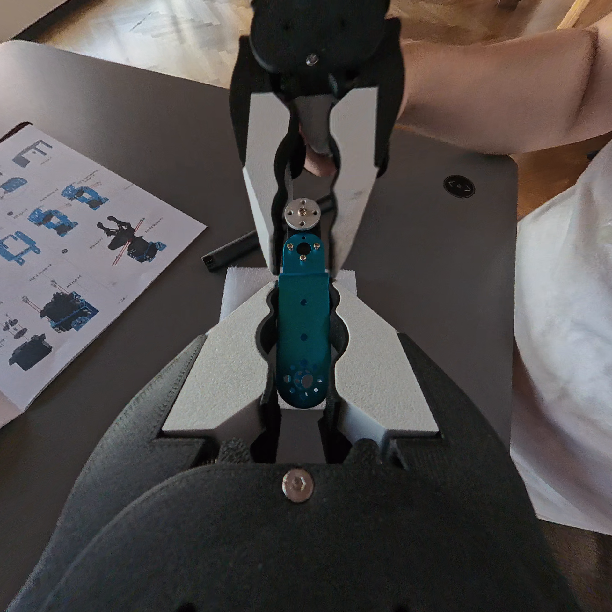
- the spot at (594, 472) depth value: 19.3 cm
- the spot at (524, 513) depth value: 4.9 cm
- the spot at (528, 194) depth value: 172.2 cm
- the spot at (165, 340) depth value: 21.8 cm
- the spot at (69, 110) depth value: 33.4 cm
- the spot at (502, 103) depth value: 23.4 cm
